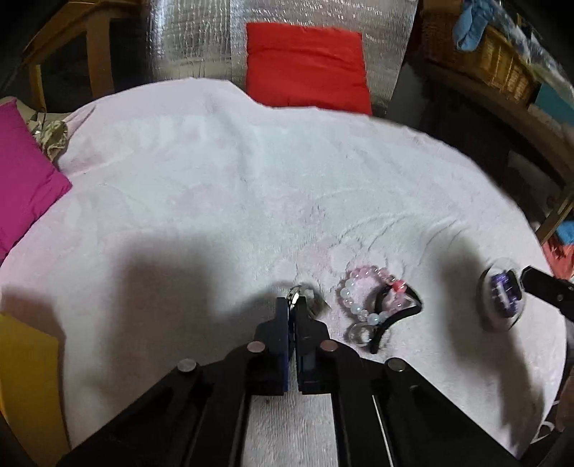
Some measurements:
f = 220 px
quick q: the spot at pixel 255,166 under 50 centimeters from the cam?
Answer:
Yes.
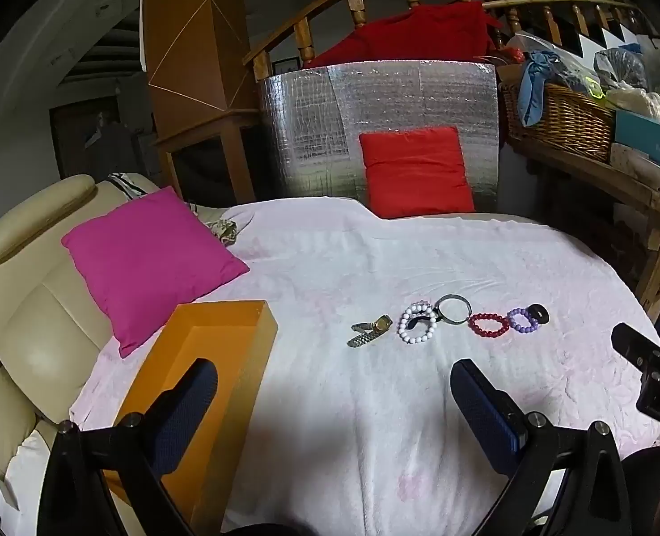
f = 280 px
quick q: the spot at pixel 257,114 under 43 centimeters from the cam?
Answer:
No.
